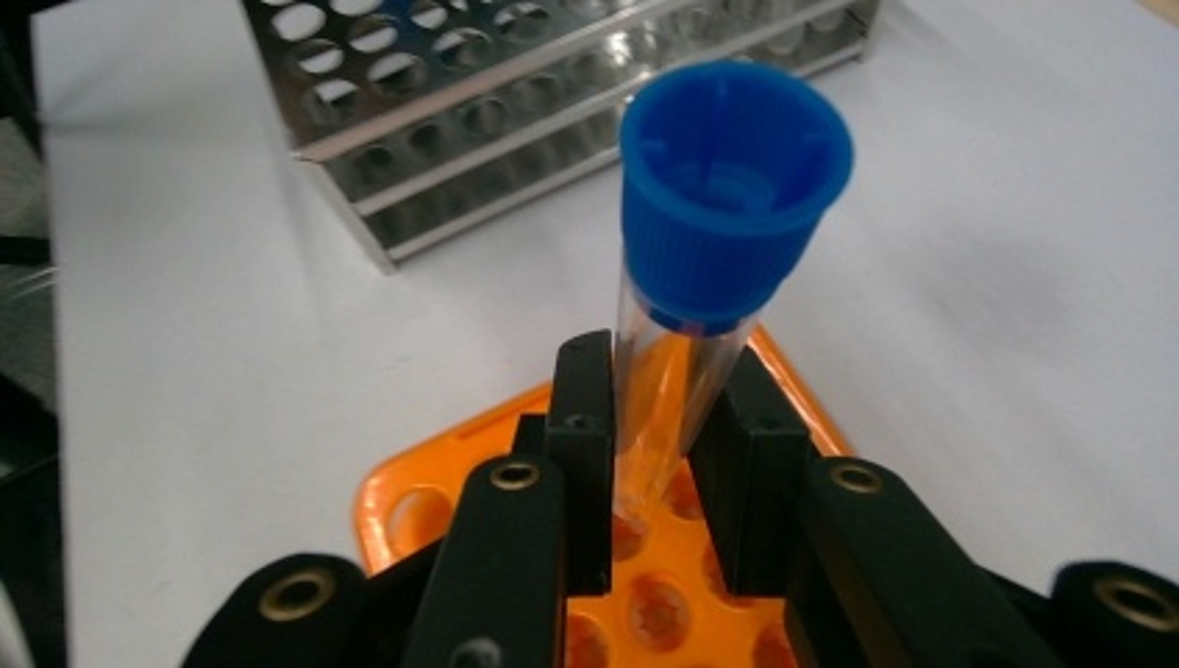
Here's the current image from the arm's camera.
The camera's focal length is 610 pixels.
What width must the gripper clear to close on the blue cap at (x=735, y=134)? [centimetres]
1.6 cm.
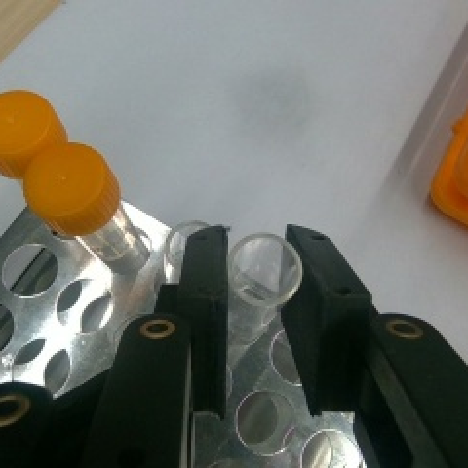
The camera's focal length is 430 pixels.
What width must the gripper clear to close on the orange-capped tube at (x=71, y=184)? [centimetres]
1.8 cm.
